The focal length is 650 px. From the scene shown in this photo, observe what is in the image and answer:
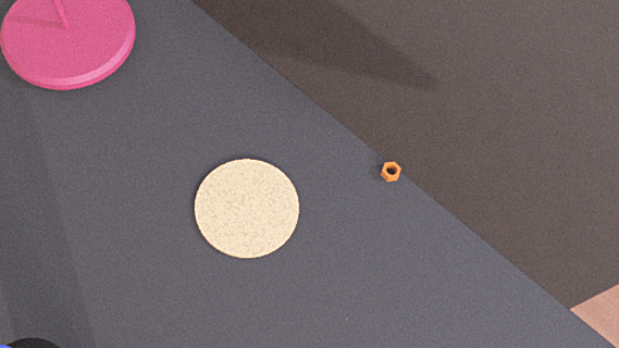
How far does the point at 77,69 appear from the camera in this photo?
63.0 centimetres

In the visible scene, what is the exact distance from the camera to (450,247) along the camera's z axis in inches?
23.98

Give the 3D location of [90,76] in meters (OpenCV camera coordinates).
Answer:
(-0.217, -0.097, 0.631)

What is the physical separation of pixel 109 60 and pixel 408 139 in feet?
2.17

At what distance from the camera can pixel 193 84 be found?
2.152 feet

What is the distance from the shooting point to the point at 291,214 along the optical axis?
60.3 centimetres

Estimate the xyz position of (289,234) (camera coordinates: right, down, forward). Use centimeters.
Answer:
(-1.8, 5.5, 59.5)

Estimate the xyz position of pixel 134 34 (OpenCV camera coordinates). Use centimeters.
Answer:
(-18.2, -14.5, 66.3)

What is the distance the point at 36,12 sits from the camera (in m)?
0.65

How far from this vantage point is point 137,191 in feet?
1.97

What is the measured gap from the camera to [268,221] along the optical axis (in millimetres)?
598

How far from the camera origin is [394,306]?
0.58 meters

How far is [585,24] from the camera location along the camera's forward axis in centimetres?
74.9

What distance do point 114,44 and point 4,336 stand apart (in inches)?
11.68
